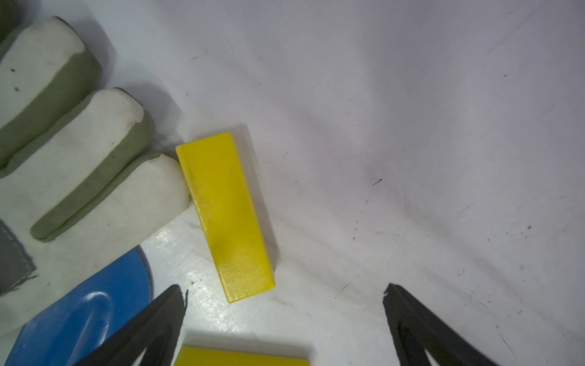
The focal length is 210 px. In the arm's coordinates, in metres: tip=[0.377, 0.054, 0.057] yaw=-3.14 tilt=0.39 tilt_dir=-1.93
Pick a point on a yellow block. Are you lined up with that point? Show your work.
Yellow block: at (208, 156)
Spot straight below the gripper: (278, 252)
Offset right in the image ≈ -0.040 m
Offset up in the image ≈ 0.060 m
Image right, in the arm's axes = (cos(yaw), sin(yaw)) = (cos(-3.14), sin(-3.14)) = (-1.000, -0.002)
Image up, in the arm's axes = (-sin(yaw), cos(yaw)) = (0.002, -1.000)
Move = offset right · image right + offset up · image up = -0.040 · (-1.000, -0.002) + 0.060 · (0.002, -1.000) = (0.040, -0.060) m
Goal = tip + move = (0.377, 0.054) + (0.040, -0.060) = (0.417, -0.006) m
Distance to move = √(0.040² + (-0.060)²) = 0.072 m
Lined up (within 0.02 m)? 0.072 ≥ 0.02, so no
